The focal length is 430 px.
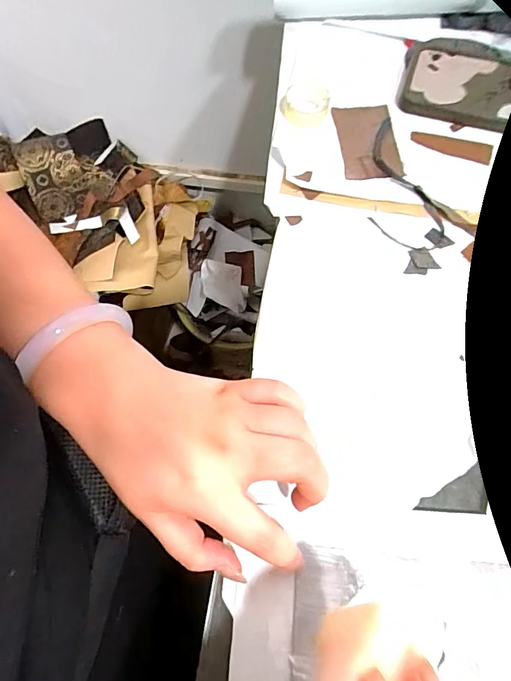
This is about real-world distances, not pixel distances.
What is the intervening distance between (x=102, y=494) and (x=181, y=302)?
1.726 feet

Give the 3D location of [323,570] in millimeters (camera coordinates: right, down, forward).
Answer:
(42, 142, 264)

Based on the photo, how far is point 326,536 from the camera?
275mm

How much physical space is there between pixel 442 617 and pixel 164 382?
21.7 cm

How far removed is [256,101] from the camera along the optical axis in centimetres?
64.7

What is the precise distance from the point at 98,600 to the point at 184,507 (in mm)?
147

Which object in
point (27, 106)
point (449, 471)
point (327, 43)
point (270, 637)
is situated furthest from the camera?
point (27, 106)

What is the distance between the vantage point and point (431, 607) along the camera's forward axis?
257 millimetres

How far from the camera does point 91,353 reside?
0.258 m

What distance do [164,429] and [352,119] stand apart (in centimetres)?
33.3

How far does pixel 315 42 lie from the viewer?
0.455 metres

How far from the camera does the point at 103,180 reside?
2.606 ft

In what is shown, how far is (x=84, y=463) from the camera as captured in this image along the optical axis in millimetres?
319

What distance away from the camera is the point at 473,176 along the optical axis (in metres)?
0.370

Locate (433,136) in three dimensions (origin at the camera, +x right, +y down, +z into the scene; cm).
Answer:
(16.2, -18.5, 39.0)

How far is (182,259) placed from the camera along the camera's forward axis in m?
0.746

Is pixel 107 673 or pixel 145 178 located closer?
pixel 107 673

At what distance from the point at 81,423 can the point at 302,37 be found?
452 millimetres

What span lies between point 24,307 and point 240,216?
2.215 feet

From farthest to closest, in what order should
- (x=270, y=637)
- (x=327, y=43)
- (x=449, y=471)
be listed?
(x=327, y=43)
(x=449, y=471)
(x=270, y=637)

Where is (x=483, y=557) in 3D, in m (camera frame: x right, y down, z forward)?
(0.143, 0.136, 0.269)

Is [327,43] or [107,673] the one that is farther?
[327,43]

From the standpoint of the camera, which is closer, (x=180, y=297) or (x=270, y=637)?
(x=270, y=637)
